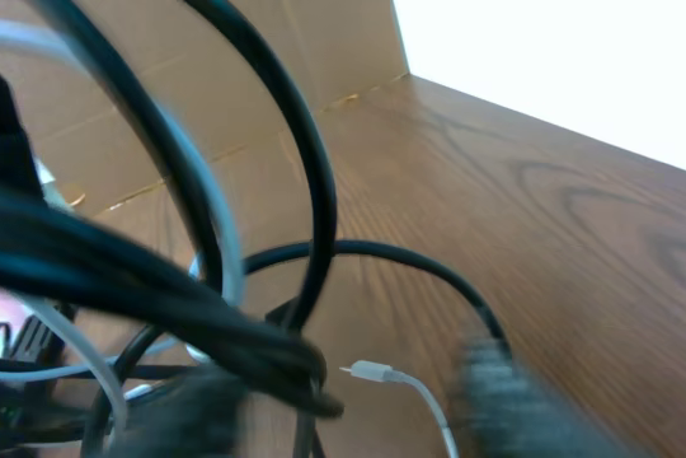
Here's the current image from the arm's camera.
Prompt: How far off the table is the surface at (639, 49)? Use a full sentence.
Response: The surface at (639, 49) is 11.7cm above the table.

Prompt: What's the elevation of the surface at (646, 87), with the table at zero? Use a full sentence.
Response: Measured up from the table, the surface at (646, 87) is at 8.0cm.

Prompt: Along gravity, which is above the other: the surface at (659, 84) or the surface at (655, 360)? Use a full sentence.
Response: Of the surface at (659, 84) and the surface at (655, 360), the surface at (659, 84) is higher.

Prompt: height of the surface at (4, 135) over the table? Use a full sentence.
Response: The surface at (4, 135) is 28.2cm above the table.

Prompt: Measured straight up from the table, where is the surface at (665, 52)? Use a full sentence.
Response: Relative to the table, the height of the surface at (665, 52) is 11.8cm.

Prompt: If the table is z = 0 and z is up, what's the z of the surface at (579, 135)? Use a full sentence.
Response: Measured up from the table, the surface at (579, 135) is at 0.0cm.

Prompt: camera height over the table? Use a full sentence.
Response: The camera is 29.8cm above the table.

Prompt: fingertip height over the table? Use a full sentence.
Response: The tool tip's height over the table is 21.9cm.

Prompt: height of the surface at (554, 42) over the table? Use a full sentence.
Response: The surface at (554, 42) is 11.3cm above the table.

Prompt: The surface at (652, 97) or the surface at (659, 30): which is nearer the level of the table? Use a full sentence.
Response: Of the surface at (652, 97) and the surface at (659, 30), the surface at (652, 97) is lower.

